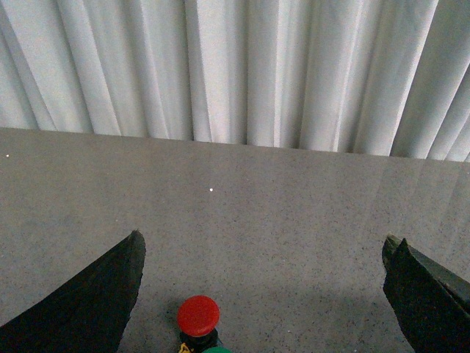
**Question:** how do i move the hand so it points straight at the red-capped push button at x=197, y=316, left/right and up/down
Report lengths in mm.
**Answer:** Move 42 millimetres left and 167 millimetres down.

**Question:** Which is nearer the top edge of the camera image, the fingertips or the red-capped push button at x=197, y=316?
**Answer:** The fingertips are nearer the top of the camera image than the red-capped push button at x=197, y=316.

